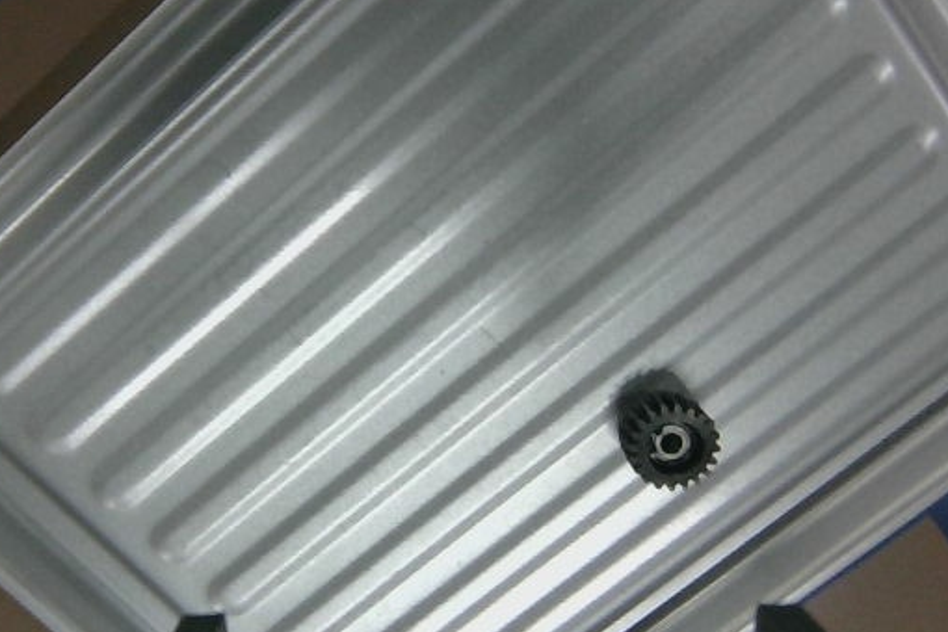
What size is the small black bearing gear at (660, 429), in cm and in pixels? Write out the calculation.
True size: about 2.6 cm
Edges: (626, 386), (698, 476)
Size in pixels = sqrt((698 - 626)^2 + (476 - 386)^2) = 115 px
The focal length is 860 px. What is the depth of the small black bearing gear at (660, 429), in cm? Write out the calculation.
Distance = focal length * true size / size in pixels = 860 * 2.6 / 115 = 19.4 cm
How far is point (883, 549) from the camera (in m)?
0.22
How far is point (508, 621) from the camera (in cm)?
22.1
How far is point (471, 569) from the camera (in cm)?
21.6
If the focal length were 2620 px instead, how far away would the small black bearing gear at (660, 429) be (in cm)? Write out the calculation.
Distance = focal length * true size / size in pixels = 2620 * 2.6 / 115 = 59.2 cm
